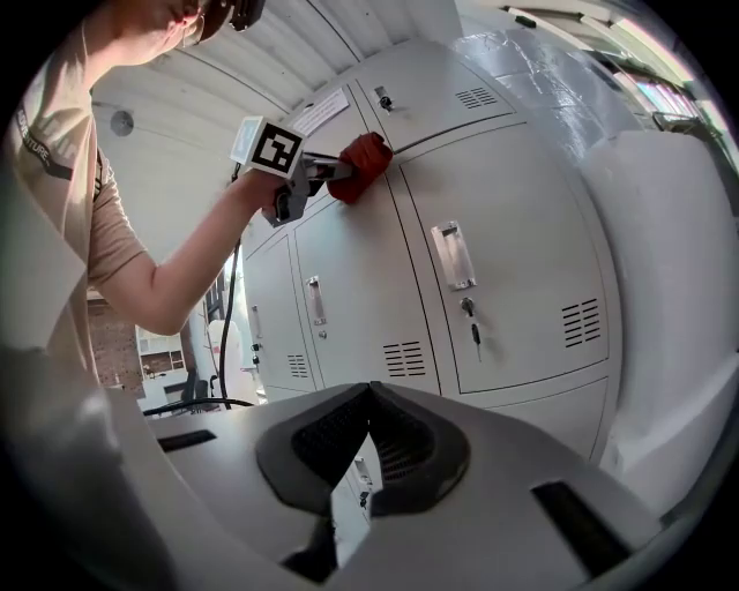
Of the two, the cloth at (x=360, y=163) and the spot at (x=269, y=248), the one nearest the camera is the cloth at (x=360, y=163).
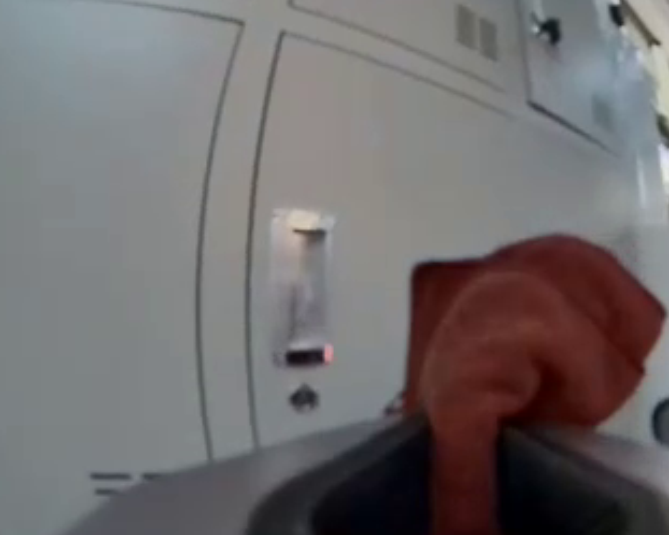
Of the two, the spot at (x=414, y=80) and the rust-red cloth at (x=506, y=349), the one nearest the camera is the rust-red cloth at (x=506, y=349).
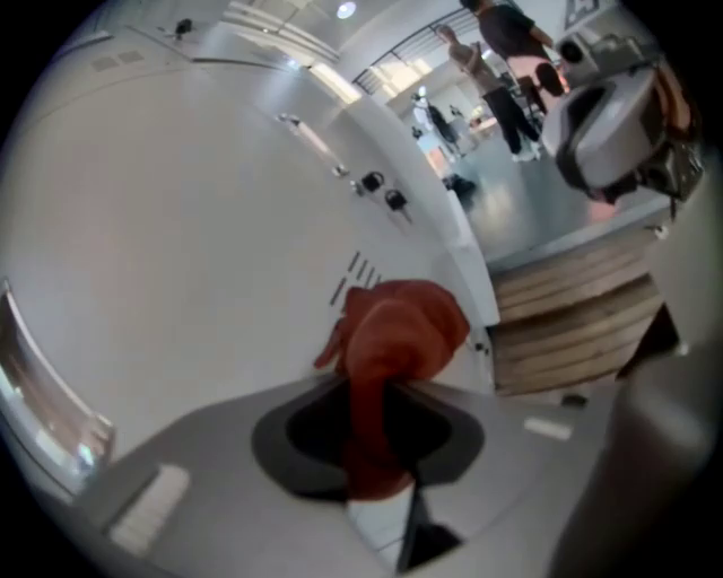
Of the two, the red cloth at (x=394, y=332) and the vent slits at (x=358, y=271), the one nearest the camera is the red cloth.
